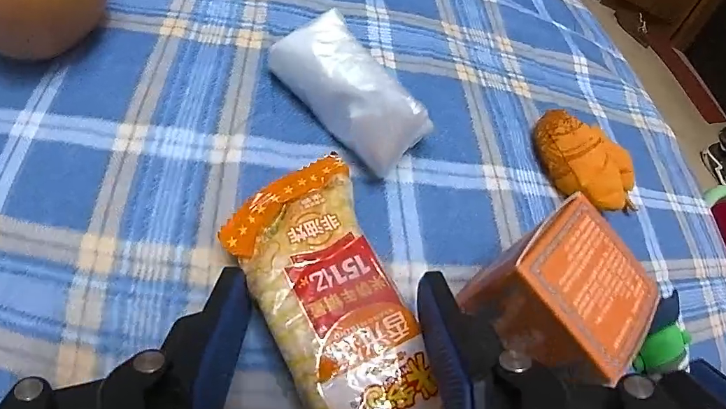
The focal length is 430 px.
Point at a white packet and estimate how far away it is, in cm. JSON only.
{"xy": [326, 67], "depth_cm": 16.1}
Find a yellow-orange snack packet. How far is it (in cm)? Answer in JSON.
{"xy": [345, 333], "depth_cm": 10.6}
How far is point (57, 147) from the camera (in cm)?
13.6
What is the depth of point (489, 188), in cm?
17.6
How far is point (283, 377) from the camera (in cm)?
11.4
